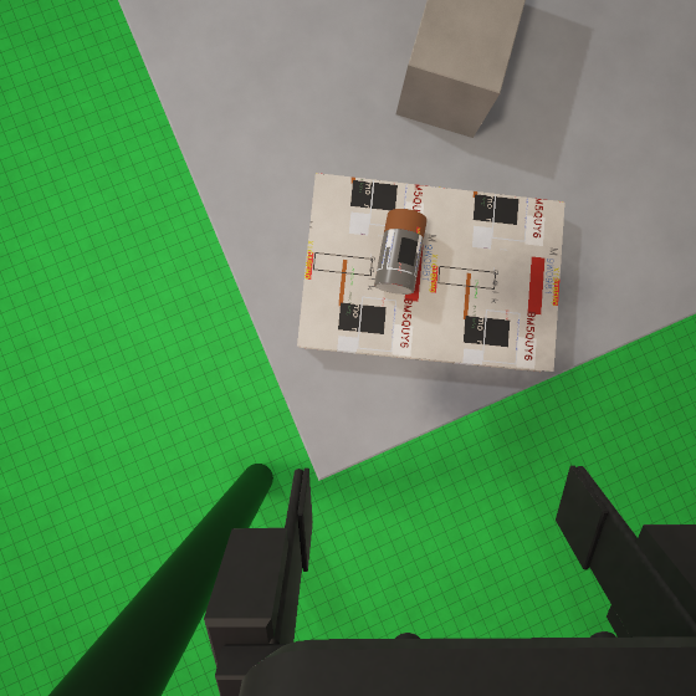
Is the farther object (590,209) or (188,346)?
(188,346)

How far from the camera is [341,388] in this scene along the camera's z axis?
366 millimetres

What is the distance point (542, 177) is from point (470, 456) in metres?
1.005

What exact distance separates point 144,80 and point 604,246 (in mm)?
1442

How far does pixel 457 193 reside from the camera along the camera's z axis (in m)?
0.357

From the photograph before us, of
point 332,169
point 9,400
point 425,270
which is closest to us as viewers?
point 425,270

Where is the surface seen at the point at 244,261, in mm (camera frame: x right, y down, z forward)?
(-94, -78, 369)

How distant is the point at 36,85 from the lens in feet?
4.113

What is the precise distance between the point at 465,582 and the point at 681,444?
796 millimetres

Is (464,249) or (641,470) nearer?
(464,249)

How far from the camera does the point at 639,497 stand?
1.256 m

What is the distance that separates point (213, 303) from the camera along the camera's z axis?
1236 mm

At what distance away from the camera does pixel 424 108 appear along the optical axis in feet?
1.194

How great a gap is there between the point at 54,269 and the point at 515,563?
1.638 m

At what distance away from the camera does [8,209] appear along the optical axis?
1.227 meters

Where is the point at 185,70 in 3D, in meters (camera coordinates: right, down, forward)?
(-0.149, -0.256, 0.377)

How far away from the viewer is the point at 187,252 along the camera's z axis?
48.91 inches

